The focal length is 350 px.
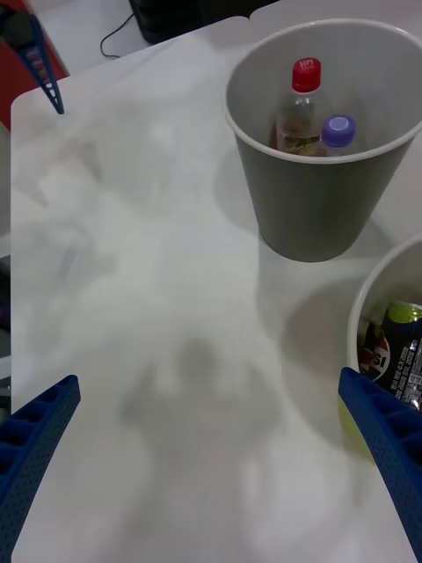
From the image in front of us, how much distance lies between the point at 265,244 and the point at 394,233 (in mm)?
183

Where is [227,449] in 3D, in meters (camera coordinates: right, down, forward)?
(0.024, 0.201, 0.416)

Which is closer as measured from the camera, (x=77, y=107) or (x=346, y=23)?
(x=346, y=23)

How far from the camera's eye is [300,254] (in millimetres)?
482

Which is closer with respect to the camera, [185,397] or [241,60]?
[241,60]

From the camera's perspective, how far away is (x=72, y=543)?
15.72 inches

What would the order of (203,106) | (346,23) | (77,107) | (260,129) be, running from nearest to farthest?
(346,23) < (260,129) < (203,106) < (77,107)

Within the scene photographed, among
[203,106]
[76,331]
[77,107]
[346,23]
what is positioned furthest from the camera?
[77,107]

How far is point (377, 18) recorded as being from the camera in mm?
694

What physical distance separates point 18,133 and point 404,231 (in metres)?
0.79

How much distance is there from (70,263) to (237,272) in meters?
0.28

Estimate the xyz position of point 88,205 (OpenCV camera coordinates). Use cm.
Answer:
(-21.6, -14.3, 62.7)

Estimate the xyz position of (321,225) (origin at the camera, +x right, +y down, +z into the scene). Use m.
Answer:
(0.131, -0.067, 0.397)

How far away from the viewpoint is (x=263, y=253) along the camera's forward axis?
519 millimetres

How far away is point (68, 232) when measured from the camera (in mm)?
607

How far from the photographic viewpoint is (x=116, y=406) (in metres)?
0.46

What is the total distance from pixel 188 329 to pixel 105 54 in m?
2.44

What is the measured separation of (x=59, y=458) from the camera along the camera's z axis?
17.41 inches

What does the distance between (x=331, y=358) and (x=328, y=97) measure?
12.98 inches

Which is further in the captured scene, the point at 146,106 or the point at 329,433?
the point at 146,106

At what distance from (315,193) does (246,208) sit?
0.23 meters

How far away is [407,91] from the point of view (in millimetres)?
361

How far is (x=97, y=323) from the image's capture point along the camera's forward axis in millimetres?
521
